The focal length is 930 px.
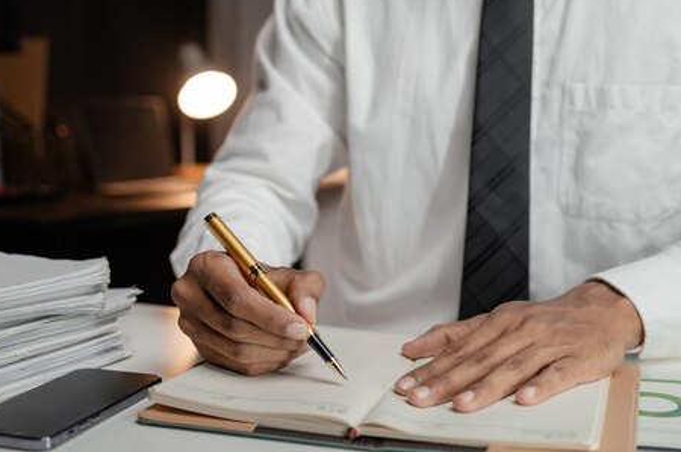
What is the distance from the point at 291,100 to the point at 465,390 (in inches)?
29.7

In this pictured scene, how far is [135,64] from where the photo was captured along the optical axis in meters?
3.07

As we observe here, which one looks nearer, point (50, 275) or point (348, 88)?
point (50, 275)

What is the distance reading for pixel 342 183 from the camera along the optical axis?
158 centimetres

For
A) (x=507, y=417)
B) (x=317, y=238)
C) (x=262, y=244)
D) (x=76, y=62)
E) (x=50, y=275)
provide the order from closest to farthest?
(x=507, y=417) < (x=50, y=275) < (x=262, y=244) < (x=317, y=238) < (x=76, y=62)

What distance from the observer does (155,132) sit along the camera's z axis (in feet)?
9.38

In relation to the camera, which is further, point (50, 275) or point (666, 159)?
point (666, 159)

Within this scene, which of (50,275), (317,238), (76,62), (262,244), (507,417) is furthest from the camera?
(76,62)

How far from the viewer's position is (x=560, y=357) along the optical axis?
2.47ft

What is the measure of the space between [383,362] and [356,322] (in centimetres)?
60

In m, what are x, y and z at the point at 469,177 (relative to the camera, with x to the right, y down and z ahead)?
(0.16, -0.06, 1.18)

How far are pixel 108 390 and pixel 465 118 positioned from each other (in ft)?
2.26

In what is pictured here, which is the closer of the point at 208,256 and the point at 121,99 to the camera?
the point at 208,256

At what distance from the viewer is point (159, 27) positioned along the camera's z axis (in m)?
3.16

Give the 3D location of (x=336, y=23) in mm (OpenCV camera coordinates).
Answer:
(-5, -299, 1379)

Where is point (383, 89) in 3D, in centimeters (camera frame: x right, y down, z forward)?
(6, -19, 132)

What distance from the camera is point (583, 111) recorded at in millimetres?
1201

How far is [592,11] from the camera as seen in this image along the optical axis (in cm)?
121

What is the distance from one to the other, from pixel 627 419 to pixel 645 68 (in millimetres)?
651

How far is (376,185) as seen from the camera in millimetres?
1329

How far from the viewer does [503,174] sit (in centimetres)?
117

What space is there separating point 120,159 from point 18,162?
377mm

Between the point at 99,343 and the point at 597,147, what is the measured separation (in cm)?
68
